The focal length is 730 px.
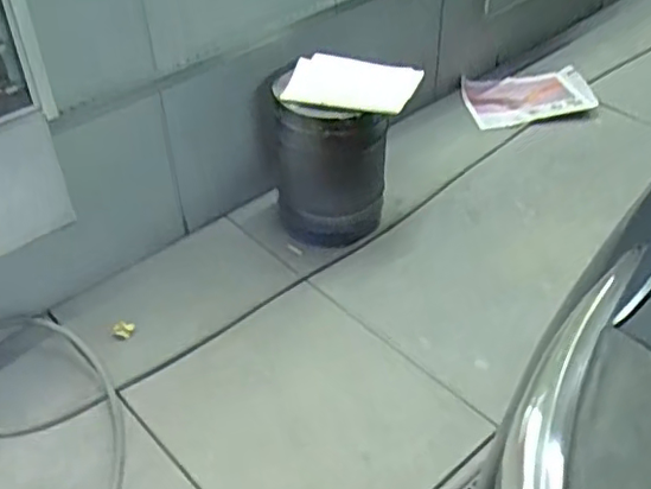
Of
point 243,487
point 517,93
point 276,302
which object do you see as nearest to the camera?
point 243,487

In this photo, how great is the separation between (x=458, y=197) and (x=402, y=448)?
73.1 cm

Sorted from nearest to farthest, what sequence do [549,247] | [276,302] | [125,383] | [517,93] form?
1. [125,383]
2. [276,302]
3. [549,247]
4. [517,93]

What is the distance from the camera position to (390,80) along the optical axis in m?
1.612

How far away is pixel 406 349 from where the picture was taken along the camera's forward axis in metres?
1.551

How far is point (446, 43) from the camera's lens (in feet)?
7.562

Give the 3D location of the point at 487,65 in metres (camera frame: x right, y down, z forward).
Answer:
(0.542, -0.596, 2.465)

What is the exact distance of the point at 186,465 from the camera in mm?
1342

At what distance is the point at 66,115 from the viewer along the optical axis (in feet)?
4.681

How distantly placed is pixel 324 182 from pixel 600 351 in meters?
1.065

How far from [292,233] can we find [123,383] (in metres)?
0.510

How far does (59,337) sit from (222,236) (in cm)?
44.3

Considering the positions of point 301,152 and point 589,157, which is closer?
point 301,152

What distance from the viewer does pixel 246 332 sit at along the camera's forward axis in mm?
1587

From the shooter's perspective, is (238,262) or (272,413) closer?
(272,413)

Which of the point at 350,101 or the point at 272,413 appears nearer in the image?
the point at 272,413

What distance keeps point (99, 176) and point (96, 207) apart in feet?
0.338

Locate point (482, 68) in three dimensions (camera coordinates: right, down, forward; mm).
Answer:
(522, -588, 2463)

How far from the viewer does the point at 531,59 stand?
2.473m

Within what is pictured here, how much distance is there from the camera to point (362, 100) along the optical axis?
1580mm

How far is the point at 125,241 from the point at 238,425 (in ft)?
2.073

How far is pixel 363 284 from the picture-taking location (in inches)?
66.09

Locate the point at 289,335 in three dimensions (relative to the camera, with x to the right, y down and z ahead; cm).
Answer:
(-7.7, 19.6, 157.7)
